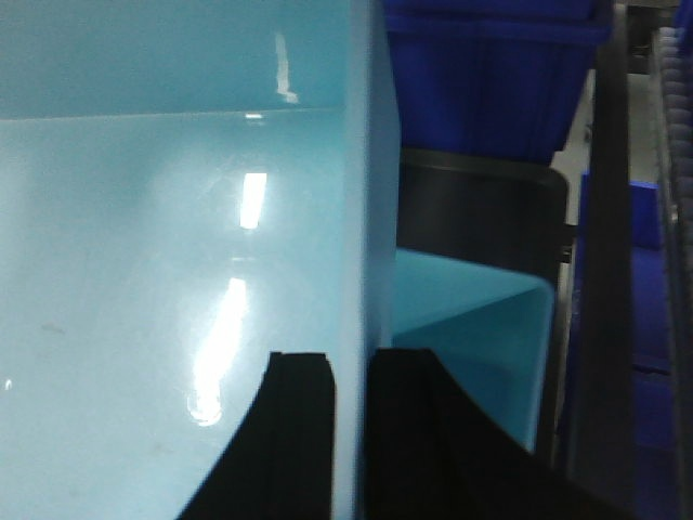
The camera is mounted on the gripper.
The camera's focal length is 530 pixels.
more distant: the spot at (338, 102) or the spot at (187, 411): the spot at (338, 102)
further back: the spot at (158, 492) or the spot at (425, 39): the spot at (425, 39)
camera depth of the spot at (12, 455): 0.209 metres
